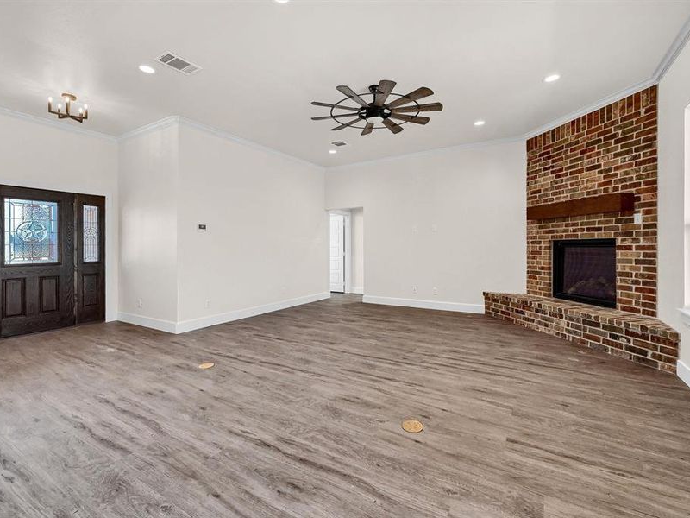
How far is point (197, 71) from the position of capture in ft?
11.3

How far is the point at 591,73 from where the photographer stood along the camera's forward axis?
349 centimetres

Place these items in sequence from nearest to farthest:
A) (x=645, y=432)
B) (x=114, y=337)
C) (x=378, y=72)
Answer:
(x=645, y=432)
(x=378, y=72)
(x=114, y=337)

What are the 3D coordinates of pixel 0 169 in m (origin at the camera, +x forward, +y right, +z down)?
(4.47, -4.44, -1.15)

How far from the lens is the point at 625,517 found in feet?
4.80

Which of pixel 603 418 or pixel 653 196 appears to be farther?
pixel 653 196

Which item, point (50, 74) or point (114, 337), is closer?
point (50, 74)

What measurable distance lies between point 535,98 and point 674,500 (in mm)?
4059

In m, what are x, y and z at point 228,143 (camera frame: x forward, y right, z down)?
(5.42, -1.83, -1.83)

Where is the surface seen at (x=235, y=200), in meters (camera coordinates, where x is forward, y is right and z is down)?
(5.55, -1.78, -0.95)

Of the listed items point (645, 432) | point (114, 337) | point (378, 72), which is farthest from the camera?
point (114, 337)

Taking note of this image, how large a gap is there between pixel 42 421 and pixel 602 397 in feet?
13.4

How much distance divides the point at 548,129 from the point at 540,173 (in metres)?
0.63

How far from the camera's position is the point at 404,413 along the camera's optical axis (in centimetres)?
240

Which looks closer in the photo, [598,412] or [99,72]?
[598,412]

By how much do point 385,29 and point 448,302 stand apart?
4.63 metres

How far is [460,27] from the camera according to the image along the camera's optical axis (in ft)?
9.09

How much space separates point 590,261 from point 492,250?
152 centimetres

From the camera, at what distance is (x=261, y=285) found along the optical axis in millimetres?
6080

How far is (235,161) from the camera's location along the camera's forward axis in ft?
18.2

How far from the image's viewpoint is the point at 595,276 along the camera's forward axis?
4450 millimetres

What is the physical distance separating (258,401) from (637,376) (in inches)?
130

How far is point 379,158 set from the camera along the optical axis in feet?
22.6
